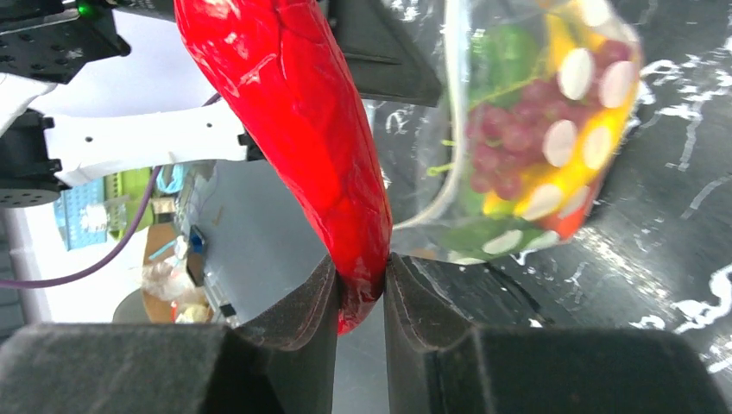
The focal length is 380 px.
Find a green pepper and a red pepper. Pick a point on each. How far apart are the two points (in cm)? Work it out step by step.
Green pepper: at (504, 49), depth ~ 22.4 cm
Red pepper: at (260, 42), depth ~ 7.7 cm
Gap across the image ~ 12.2 cm
Depth gap = 22.4 - 7.7 = 14.7 cm
Straight-line distance = sqrt(gap across the image**2 + depth gap**2) = sqrt(12.2**2 + 14.7**2) = 19.1 cm
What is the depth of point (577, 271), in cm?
35.8
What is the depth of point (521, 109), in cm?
23.5
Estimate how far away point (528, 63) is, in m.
0.23
